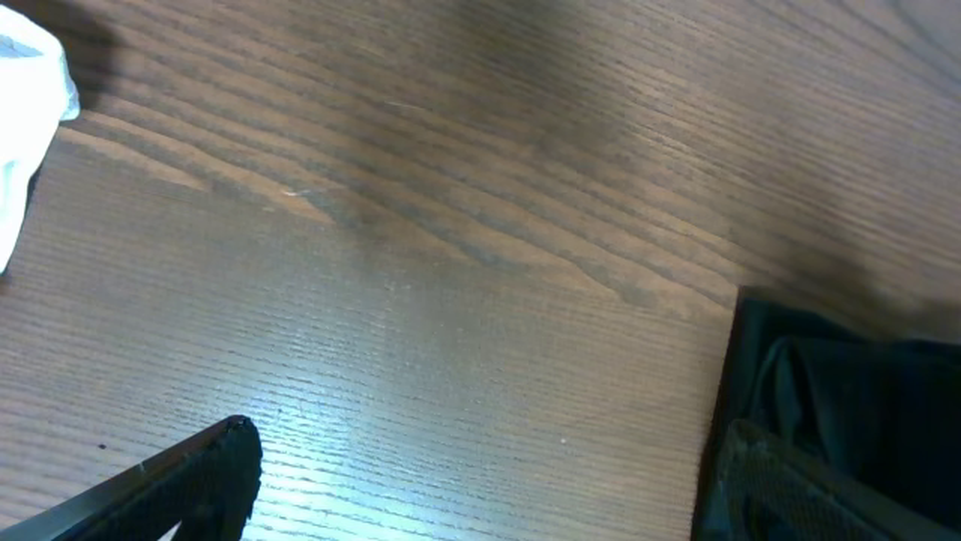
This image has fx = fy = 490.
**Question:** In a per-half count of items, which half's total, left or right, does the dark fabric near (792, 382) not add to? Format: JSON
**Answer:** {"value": "left"}

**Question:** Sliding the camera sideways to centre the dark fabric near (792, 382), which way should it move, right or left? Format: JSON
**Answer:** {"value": "right"}

